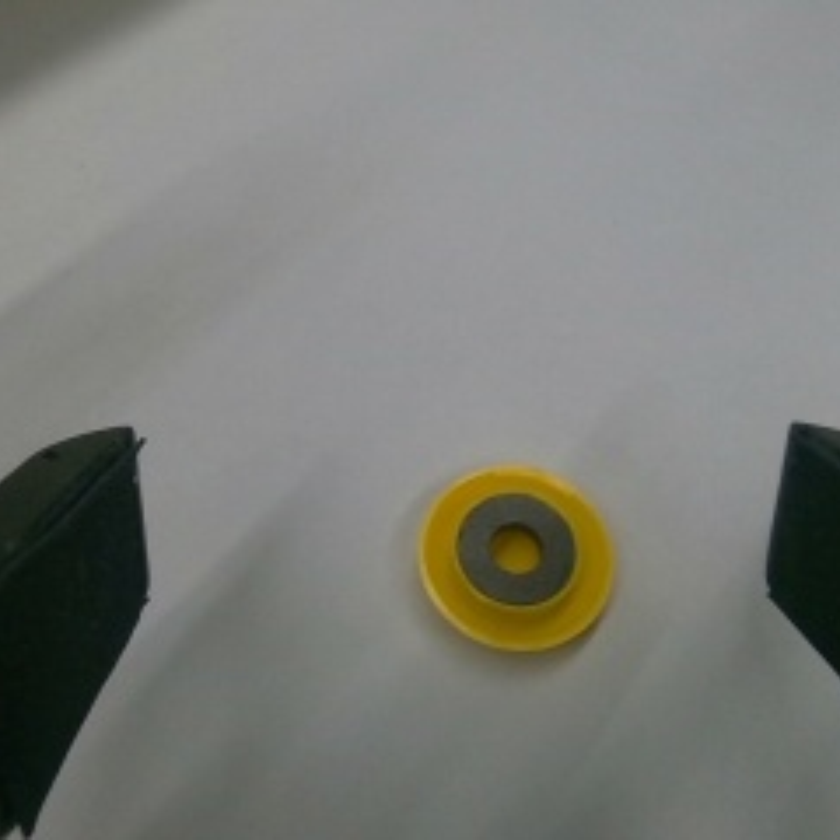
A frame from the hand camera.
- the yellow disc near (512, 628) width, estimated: 0.03 m
